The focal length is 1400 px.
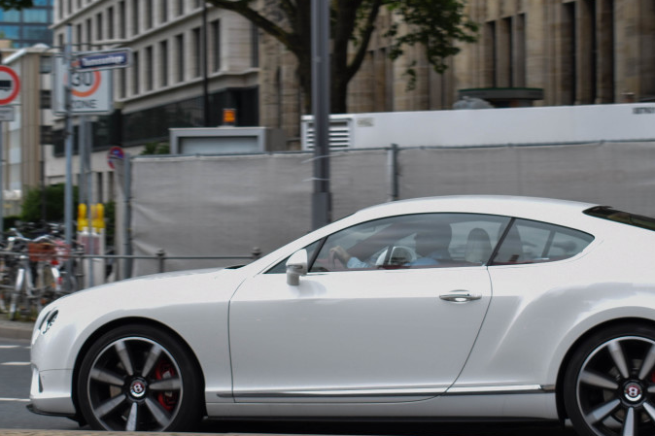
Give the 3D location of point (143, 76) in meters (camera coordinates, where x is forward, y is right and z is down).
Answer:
(77.46, -10.21, -7.87)

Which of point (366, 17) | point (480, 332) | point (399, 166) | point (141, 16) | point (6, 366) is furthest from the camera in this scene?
point (141, 16)

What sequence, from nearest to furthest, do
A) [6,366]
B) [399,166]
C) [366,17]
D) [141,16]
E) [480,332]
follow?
[480,332], [6,366], [399,166], [366,17], [141,16]

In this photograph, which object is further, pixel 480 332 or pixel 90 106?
pixel 90 106

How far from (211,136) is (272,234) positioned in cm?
825

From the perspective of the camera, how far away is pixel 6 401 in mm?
10738

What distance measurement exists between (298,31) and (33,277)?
7489 millimetres

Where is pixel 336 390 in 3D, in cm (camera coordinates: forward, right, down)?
(770, 5, 95)

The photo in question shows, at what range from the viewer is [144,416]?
806cm

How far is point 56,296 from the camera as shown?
18.2 metres

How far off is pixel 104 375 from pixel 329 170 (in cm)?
694

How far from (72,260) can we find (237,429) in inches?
388

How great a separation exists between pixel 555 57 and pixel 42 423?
94.8 feet

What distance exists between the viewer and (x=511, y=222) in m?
7.72

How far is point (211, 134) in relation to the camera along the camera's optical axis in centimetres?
2431

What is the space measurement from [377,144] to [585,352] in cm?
1198

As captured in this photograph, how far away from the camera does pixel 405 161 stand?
53.5 feet

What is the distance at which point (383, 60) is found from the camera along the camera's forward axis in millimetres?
48858

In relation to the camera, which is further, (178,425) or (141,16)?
(141,16)

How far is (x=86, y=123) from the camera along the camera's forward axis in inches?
706

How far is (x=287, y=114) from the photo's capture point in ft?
176

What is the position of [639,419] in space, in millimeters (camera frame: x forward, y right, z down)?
(7178, 1602, 1036)

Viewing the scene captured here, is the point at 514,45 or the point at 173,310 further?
the point at 514,45
